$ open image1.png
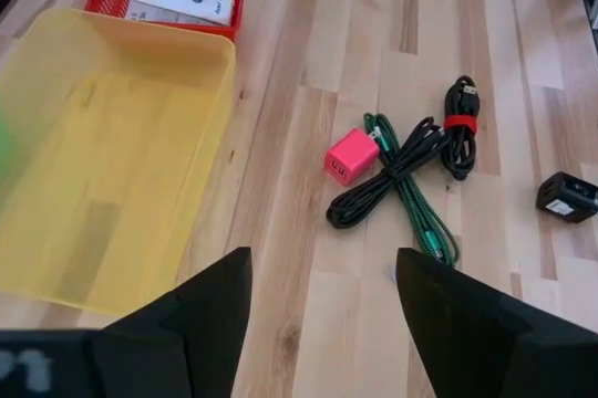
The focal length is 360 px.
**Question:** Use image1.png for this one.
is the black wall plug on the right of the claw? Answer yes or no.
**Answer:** Yes

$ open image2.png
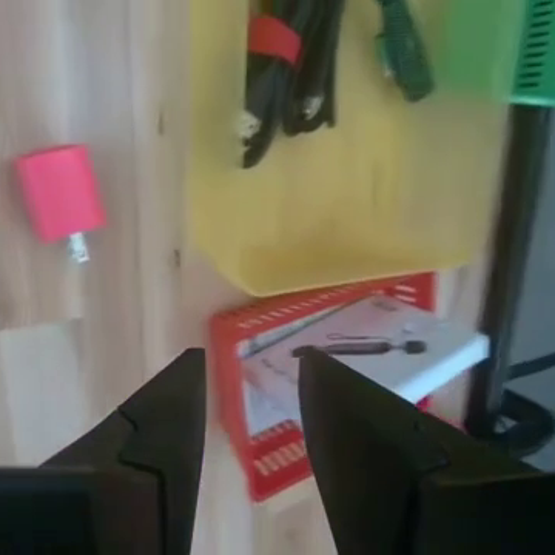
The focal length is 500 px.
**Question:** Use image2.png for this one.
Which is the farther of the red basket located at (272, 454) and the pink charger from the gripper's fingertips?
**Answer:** red basket

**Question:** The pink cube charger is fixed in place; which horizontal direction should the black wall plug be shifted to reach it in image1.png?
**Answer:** left

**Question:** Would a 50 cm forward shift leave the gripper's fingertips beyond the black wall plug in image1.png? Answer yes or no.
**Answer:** Yes

